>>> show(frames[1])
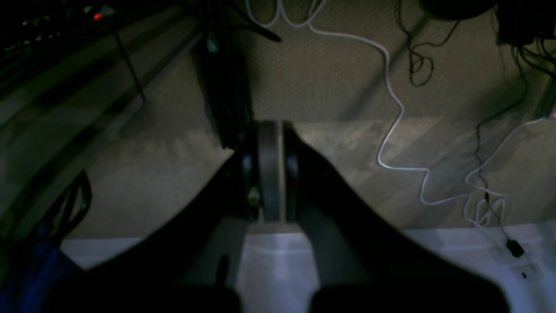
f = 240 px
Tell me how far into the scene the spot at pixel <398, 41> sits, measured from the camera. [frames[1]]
about 24.1in

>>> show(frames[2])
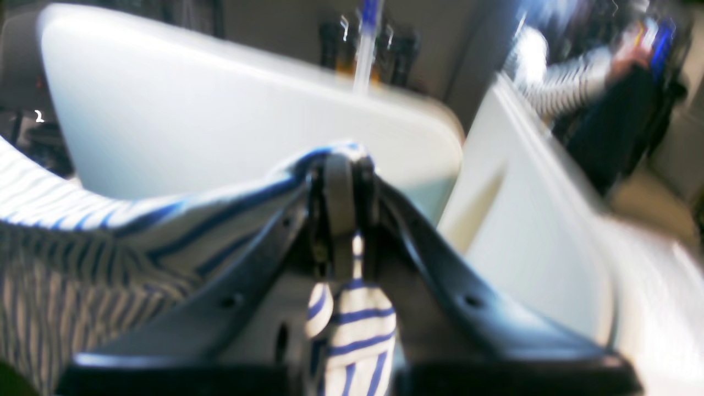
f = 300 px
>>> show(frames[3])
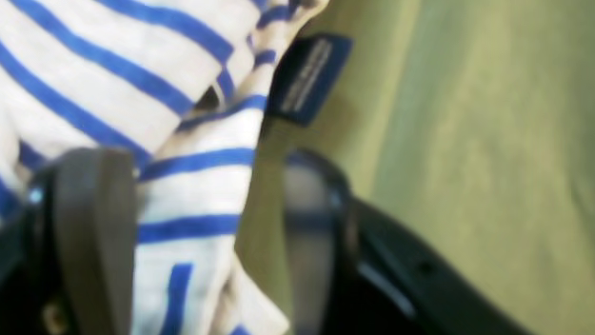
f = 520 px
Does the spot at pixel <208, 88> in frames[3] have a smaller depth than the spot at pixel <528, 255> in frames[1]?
yes

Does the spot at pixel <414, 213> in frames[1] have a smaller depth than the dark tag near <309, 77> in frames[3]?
no

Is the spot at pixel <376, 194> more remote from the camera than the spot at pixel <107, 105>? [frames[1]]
yes

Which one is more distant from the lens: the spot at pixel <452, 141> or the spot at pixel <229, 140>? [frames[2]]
the spot at pixel <229, 140>

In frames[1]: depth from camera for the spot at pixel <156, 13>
about 10.1in

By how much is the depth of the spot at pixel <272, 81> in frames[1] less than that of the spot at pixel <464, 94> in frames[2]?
20.6in

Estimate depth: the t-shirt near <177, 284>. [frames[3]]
about 5.3in

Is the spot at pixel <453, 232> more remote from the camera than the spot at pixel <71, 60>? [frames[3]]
yes

